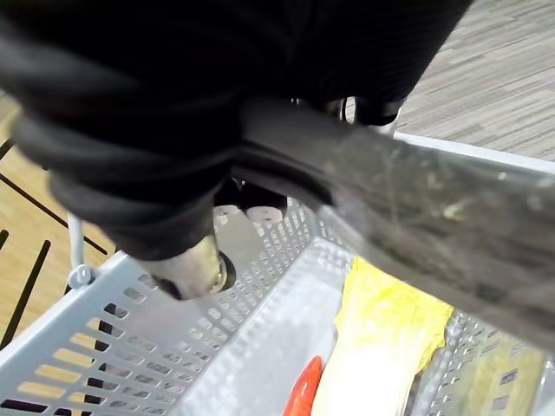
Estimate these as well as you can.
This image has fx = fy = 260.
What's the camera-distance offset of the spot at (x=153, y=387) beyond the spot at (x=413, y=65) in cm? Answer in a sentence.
Relative to the camera, the spot at (x=153, y=387) is deeper than the spot at (x=413, y=65) by 16.6 centimetres.

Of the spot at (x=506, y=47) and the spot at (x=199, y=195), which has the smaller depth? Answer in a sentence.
Looking at the spot at (x=506, y=47) and the spot at (x=199, y=195), what sits nearer the lens is the spot at (x=199, y=195).

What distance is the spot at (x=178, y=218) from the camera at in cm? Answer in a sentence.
The spot at (x=178, y=218) appears at a camera distance of 6.4 centimetres.

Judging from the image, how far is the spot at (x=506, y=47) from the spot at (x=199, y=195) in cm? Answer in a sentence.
The real-world distance between the spot at (x=506, y=47) and the spot at (x=199, y=195) is approximately 161.6 centimetres.

